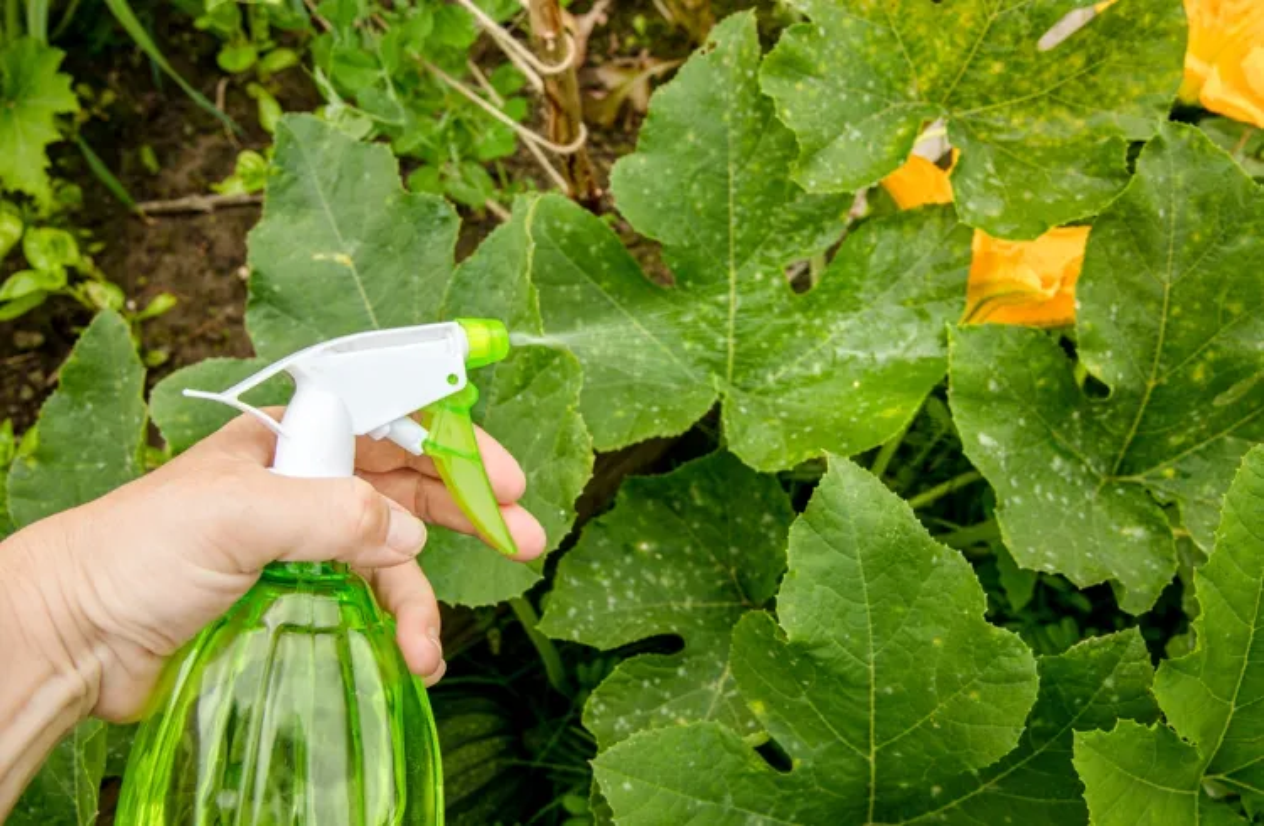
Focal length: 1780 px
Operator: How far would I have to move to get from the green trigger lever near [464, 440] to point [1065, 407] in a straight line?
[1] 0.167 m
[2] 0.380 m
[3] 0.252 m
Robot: [3] 0.252 m
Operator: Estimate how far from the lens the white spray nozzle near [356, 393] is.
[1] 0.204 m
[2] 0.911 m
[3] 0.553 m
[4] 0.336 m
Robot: [3] 0.553 m
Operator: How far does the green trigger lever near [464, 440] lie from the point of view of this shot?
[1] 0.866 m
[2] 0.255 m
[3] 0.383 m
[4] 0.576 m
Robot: [4] 0.576 m
